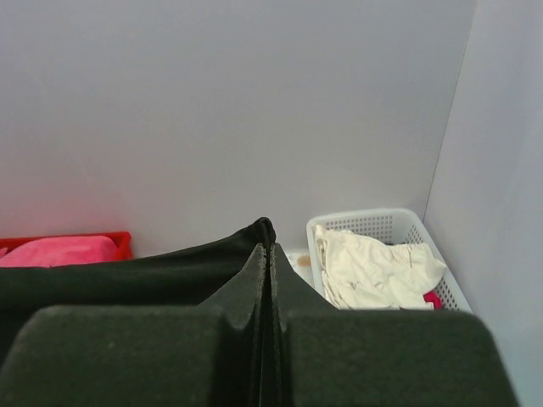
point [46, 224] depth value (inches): 35.4
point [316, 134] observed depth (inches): 27.5
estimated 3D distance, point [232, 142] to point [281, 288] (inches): 25.7
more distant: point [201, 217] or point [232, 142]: point [201, 217]
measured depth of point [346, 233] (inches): 30.7
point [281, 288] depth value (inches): 3.7
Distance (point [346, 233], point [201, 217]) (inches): 14.3
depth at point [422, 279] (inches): 26.9
